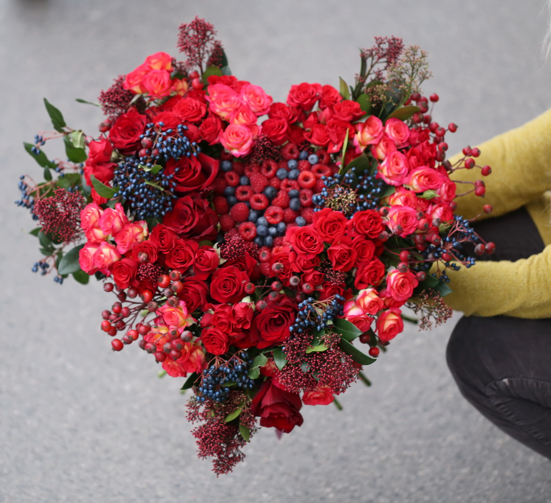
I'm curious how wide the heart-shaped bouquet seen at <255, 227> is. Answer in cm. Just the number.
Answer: 50.3
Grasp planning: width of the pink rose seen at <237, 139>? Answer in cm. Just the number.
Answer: 3.7
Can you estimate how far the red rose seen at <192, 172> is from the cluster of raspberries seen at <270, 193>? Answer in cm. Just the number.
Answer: 9.9
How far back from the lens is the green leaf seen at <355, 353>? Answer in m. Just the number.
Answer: 0.832
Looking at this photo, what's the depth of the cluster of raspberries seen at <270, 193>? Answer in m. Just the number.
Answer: 0.899
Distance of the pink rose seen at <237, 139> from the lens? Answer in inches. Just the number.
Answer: 34.4
